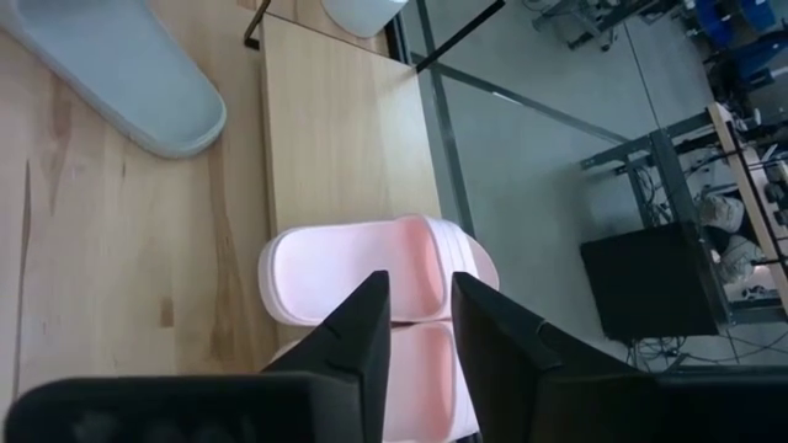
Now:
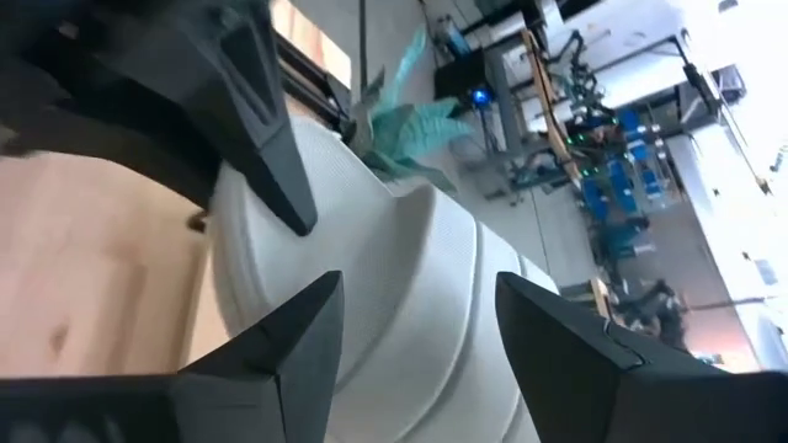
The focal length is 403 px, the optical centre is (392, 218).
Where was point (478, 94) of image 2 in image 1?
out of view
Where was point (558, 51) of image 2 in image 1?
out of view
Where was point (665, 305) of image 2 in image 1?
out of view
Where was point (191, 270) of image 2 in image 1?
[258, 85]
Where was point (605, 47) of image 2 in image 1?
out of view
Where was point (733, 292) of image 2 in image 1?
out of view
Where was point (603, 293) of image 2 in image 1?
[726, 120]
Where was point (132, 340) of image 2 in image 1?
[223, 143]
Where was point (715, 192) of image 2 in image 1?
out of view
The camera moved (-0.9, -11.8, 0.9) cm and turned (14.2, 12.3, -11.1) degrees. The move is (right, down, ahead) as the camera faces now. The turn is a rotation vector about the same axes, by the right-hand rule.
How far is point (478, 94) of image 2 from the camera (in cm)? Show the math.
Same point in image 1: out of view, so can't triangulate
Estimated depth ≈ 345.4 cm
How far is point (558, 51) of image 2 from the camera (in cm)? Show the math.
Same point in image 1: out of view, so can't triangulate
Estimated depth ≈ 379.7 cm
